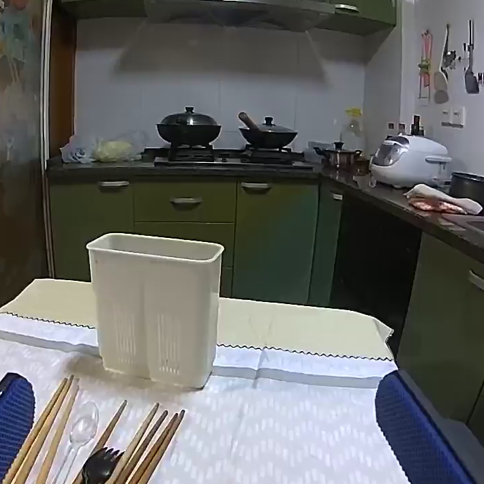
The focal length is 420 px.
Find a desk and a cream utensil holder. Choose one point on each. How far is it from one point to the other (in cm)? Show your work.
Desk: pixel (306, 481), depth ≈ 33.2 cm
Cream utensil holder: pixel (155, 306), depth ≈ 44.3 cm
Offset in the image plane ≈ 20.7 cm
Depth offset = 44.3 − 33.2 = 11.1 cm
Total distance = √(offset in the image plane² + depth offset²) = √(20.7² + 11.1²) = 23.5 cm
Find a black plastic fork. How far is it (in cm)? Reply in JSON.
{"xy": [94, 470], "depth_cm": 33.4}
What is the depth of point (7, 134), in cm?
139.8
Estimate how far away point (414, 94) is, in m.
1.851
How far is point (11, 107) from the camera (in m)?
1.393
